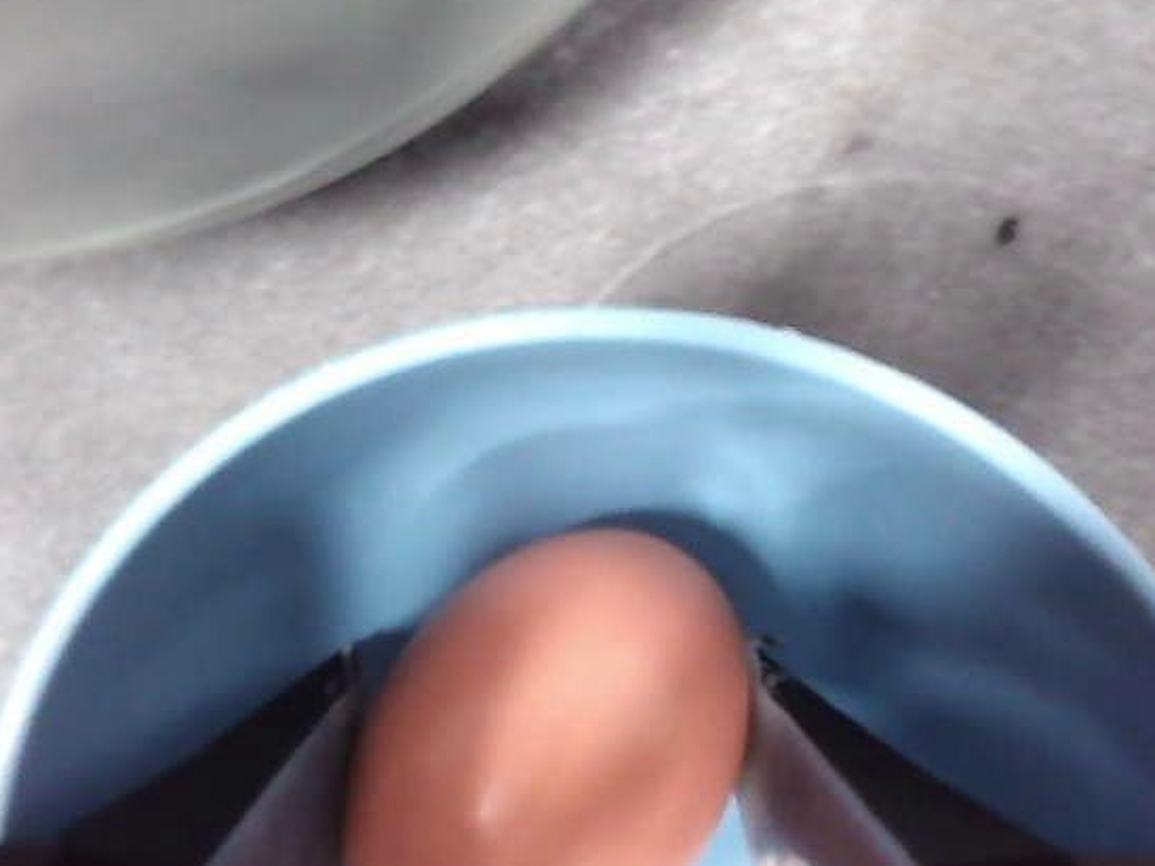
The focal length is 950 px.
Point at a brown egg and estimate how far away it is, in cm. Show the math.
Position in the image: (553, 744)
Edges: (390, 682), (702, 845)
Span in the image = sqrt((702 - 390)**2 + (845 - 682)**2) = 352 px
Real span ~ 4.1 cm
Distance from the camera = focal length * real span / span in the image = 950 * 4.1 / 352 = 11.1 cm
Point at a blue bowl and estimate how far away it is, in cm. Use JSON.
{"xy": [941, 584], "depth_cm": 10.6}
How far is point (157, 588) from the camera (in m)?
0.095
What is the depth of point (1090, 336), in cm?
13.6
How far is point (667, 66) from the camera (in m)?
0.141
